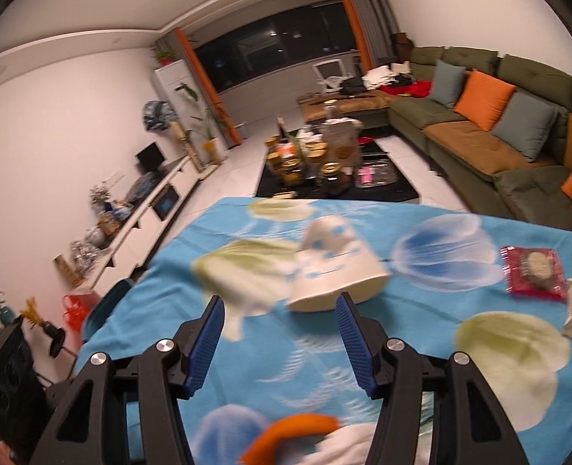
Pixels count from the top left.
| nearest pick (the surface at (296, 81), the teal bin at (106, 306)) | The teal bin at (106, 306). |
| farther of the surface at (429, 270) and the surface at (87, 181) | The surface at (87, 181). |
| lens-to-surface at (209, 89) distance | 2917 millimetres. |
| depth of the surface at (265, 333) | 205 millimetres. |
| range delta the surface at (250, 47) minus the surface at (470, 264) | 3197 millimetres. |
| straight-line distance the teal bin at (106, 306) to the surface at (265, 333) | 500 millimetres. |
